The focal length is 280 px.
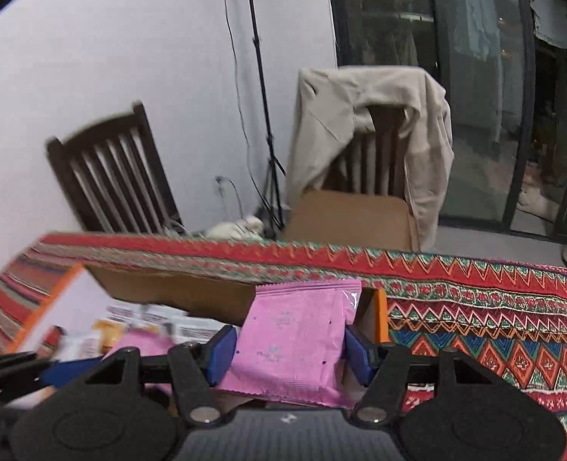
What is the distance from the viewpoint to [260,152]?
158.3cm

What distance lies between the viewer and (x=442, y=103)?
716 mm

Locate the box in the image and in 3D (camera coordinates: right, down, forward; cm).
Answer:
(175, 290), at (-10.5, 5.6, 25.6)

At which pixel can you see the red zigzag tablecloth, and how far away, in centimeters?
[499, 332], 20.9 centimeters

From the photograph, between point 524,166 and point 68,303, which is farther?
point 524,166

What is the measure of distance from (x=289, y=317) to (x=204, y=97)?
4.239ft

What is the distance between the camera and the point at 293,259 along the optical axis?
346 mm

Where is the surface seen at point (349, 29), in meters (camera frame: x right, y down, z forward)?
(0.354, -1.149, 1.279)

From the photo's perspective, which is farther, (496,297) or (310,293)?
(496,297)

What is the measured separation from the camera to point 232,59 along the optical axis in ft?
4.216

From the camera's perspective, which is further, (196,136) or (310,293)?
(196,136)

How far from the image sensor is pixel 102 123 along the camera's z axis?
27.96 inches

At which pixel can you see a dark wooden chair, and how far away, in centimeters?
[113, 179], 77.8 centimeters

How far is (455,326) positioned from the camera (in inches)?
8.93

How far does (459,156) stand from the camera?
1.659 m

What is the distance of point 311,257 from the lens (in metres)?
0.345

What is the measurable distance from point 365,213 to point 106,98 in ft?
3.040

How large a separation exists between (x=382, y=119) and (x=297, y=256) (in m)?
0.692

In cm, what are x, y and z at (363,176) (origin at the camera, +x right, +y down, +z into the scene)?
(27.9, -19.5, 96.1)

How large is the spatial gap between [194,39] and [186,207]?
2.609 ft
